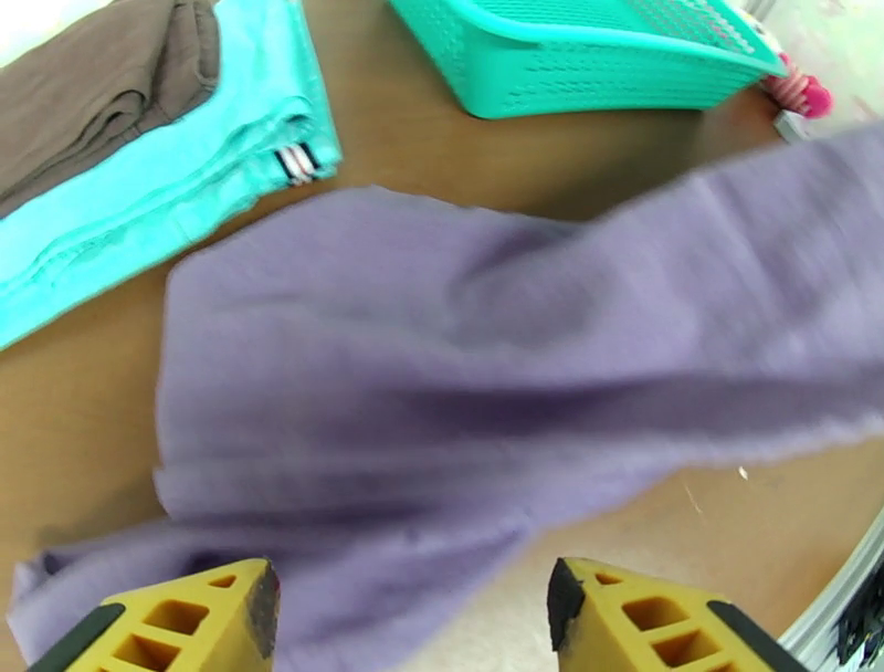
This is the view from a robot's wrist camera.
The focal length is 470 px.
Which half of the photo would you search to find the part of the purple fabric seen at column 649, row 360, left or right? Right.
Suppose a toy car drives from the teal garment seen at column 164, row 192 straight to the photo's right side. Does it have to cross the middle of the photo? Yes.
